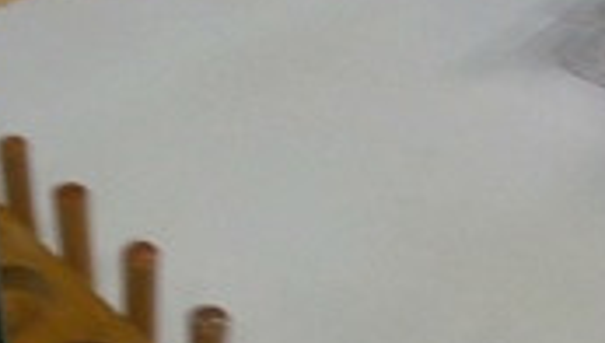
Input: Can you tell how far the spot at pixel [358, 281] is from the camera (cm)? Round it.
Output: 30 centimetres
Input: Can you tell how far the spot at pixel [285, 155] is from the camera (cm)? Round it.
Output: 36 centimetres
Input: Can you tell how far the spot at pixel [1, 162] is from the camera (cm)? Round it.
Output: 23 centimetres
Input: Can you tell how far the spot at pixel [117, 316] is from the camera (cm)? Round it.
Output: 17 centimetres
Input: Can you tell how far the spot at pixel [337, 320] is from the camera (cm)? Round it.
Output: 28 centimetres
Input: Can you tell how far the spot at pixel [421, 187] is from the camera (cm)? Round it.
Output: 35 centimetres
